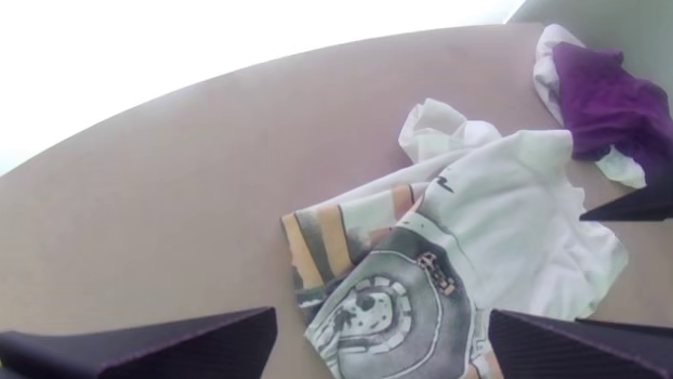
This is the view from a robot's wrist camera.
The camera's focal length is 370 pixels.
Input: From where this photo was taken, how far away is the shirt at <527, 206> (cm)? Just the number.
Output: 29.6
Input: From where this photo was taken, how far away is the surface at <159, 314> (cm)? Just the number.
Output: 24.1
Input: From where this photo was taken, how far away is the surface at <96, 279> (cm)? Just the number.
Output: 23.7
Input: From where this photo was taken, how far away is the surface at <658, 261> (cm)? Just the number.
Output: 42.0
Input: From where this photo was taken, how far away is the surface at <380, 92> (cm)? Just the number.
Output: 38.9
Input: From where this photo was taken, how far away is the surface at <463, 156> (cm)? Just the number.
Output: 29.3
